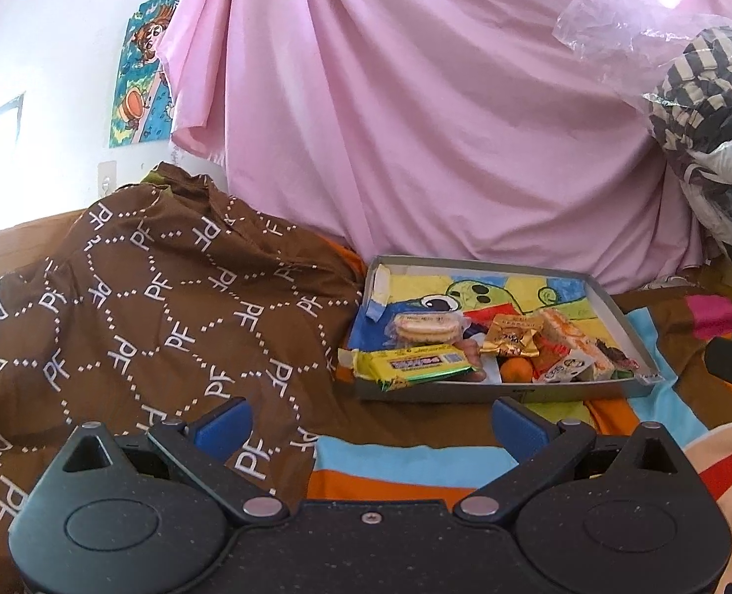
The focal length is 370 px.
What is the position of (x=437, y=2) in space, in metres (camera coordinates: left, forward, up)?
(-0.112, 0.451, 0.479)

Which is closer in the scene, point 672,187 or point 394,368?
point 394,368

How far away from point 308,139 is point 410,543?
1.753 ft

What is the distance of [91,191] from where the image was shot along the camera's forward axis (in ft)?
2.168

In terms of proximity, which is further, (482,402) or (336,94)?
(336,94)

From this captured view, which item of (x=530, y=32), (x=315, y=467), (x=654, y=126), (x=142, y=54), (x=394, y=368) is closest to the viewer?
(x=315, y=467)

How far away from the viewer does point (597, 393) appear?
1.055 feet

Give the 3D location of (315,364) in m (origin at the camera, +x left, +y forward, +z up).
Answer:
(0.049, 0.356, -0.066)

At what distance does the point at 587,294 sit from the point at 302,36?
1.939 ft

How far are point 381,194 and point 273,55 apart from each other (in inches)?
11.34

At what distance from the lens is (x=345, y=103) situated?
0.505 metres

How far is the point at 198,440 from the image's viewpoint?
0.097 metres

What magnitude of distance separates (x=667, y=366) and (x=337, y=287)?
0.420 m

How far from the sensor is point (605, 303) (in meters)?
0.455

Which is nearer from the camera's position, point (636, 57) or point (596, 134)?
point (636, 57)

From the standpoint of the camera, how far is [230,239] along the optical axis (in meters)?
0.360

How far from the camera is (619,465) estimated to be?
62mm

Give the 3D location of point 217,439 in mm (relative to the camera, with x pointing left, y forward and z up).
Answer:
(49, 107, -46)

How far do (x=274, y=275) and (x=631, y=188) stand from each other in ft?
1.918

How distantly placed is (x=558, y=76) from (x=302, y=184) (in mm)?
453

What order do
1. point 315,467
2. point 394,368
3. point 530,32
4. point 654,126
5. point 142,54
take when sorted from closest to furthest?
point 315,467 → point 394,368 → point 654,126 → point 530,32 → point 142,54

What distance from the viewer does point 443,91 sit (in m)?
0.493

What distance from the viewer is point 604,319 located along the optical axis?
17.63 inches
